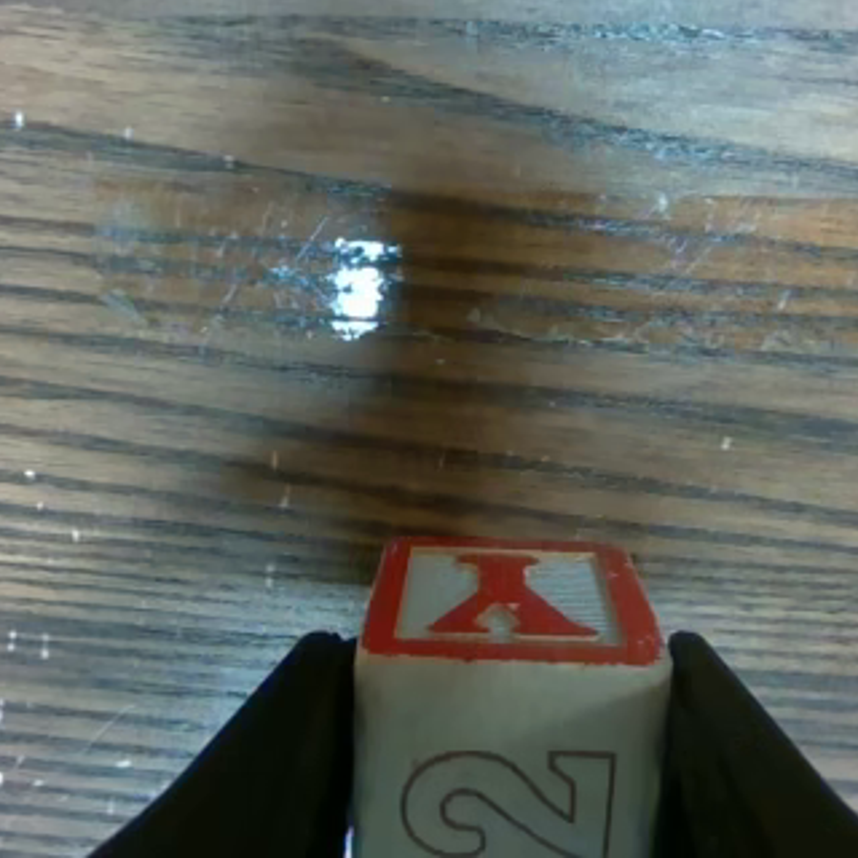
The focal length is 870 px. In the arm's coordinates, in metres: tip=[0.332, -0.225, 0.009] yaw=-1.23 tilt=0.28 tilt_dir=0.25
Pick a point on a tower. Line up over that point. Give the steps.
Tower: at (505, 792)
Where the gripper would land: (470, 686)
Error right in the image: about 0.003 m
Error up in the image: about 0.000 m
Image right, in the arm's axes = (cos(yaw), sin(yaw)) = (cos(-1.23), sin(-1.23)) = (0.334, -0.942)
Image up, in the arm's axes = (-sin(yaw), cos(yaw)) = (0.942, 0.334)
Move = error right * image right + error up * image up = 0.003 * (0.334, -0.942) + 0.000 * (0.942, 0.334) = (0.001, -0.003) m
Goal = tip + move = (0.332, -0.225) + (0.001, -0.003) = (0.333, -0.228) m
Distance to move = sqrt(0.001^2 + (-0.003)^2) = 0.003 m
Already lined up (within 0.02 m)? 0.003 < 0.02, so yes
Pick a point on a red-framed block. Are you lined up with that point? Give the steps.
Red-framed block: at (508, 601)
Where the gripper would land: (470, 686)
Error right in the image: about 0.004 m
Error up in the image: about 0.012 m
Image right, in the arm's axes = (cos(yaw), sin(yaw)) = (cos(-1.23), sin(-1.23)) = (0.334, -0.942)
Image up, in the arm's axes = (-sin(yaw), cos(yaw)) = (0.942, 0.334)
Move = error right * image right + error up * image up = 0.004 * (0.334, -0.942) + 0.012 * (0.942, 0.334) = (0.013, 0.000) m
Goal = tip + move = (0.332, -0.225) + (0.013, 0.000) = (0.345, -0.225) m
Distance to move = sqrt(0.013^2 + 0.000^2) = 0.013 m
Lined up (within 0.02 m)? 0.013 < 0.02, so yes
